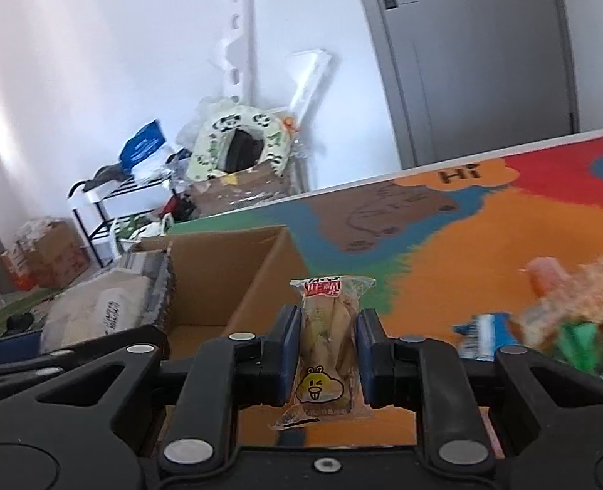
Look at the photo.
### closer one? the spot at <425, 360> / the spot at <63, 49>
spot at <425, 360>

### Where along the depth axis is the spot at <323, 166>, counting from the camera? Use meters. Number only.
2.12

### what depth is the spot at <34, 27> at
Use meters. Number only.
1.95

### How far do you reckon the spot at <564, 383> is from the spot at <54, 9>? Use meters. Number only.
2.52

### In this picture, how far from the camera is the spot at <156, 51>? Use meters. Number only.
1.95

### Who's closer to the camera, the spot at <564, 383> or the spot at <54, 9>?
spot at <564, 383>

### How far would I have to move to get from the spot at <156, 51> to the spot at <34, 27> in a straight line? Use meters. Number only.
0.76

